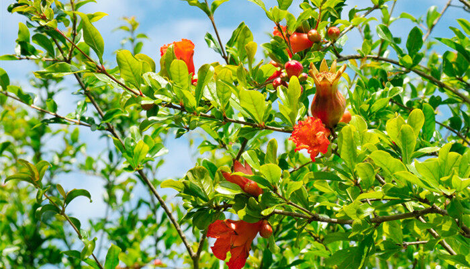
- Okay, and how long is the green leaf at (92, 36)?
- 46 millimetres
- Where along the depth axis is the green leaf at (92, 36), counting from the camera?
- 468 millimetres
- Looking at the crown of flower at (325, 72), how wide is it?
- 28 millimetres
